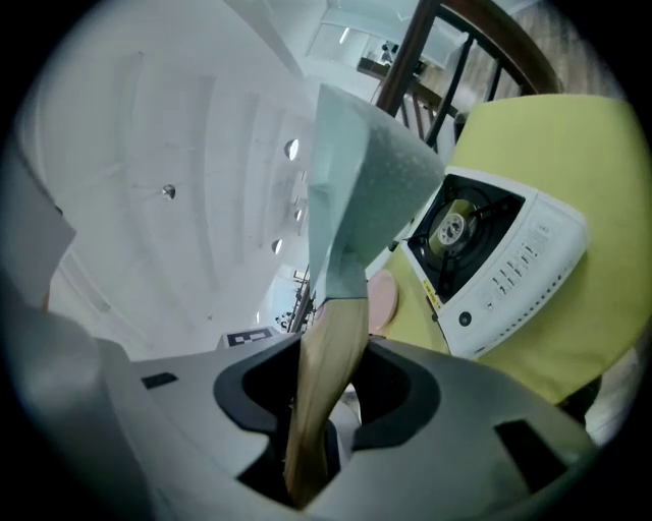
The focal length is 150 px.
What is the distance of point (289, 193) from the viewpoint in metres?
7.064

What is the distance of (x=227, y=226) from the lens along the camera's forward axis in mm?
4169

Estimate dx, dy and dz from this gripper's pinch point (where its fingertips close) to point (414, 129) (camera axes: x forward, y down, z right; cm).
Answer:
(125.2, -158.2, 104.9)

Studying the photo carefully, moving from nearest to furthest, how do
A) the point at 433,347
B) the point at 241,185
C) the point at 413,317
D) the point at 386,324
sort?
the point at 433,347 < the point at 413,317 < the point at 386,324 < the point at 241,185

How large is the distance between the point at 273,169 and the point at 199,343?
20.700 feet

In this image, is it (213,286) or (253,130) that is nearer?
(253,130)

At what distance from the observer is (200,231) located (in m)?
3.171

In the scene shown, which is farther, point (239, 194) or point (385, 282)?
point (239, 194)

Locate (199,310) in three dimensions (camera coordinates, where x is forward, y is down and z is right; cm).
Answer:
(371.2, 159.3, -382.7)

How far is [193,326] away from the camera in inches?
136.11

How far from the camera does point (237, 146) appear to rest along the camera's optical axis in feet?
10.085

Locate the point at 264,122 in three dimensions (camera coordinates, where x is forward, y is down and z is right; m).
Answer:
(3.414, -3.938, -1.799)

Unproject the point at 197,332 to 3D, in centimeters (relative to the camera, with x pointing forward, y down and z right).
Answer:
(354.5, 223.7, -388.8)

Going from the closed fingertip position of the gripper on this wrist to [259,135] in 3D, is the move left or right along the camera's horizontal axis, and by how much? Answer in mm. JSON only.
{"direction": "left", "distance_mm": 1940}

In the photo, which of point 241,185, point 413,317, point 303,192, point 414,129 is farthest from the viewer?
point 303,192

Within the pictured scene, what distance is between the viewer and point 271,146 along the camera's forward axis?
14.031 ft

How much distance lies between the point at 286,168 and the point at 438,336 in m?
7.030

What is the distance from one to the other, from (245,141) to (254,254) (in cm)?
427.9

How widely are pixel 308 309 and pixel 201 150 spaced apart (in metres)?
3.681

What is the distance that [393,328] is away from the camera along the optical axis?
0.481 m

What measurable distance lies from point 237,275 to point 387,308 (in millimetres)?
6019

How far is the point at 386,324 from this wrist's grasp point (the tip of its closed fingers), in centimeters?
51.1

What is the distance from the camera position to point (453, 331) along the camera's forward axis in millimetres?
199

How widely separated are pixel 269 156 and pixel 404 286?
575.9 cm

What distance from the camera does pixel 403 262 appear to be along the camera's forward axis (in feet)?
1.794

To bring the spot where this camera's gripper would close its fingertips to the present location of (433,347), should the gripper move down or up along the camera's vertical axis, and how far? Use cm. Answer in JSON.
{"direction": "down", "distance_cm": 16.7}

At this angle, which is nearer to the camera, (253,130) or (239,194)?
(253,130)
